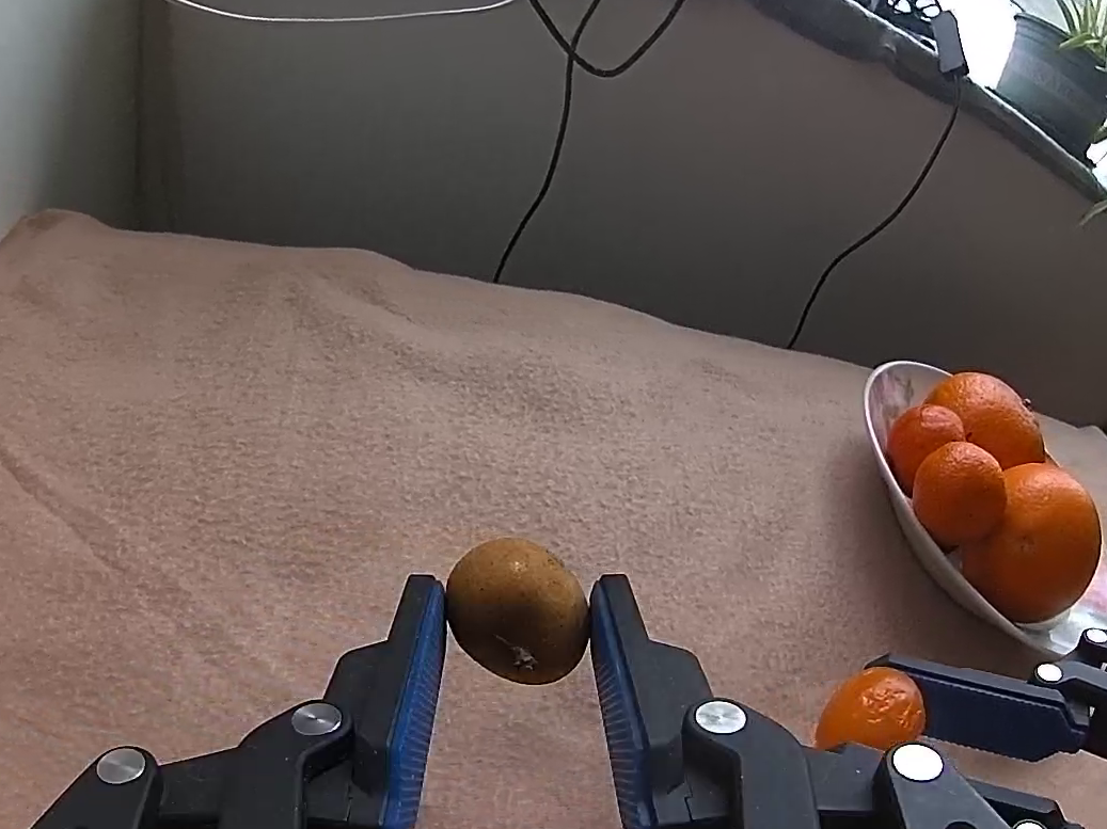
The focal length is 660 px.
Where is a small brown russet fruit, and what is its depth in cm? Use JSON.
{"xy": [518, 610], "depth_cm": 11.3}
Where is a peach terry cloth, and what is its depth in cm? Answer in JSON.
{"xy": [190, 464], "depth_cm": 18.1}
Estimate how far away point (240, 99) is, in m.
0.347
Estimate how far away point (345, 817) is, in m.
0.065
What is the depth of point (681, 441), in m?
0.251
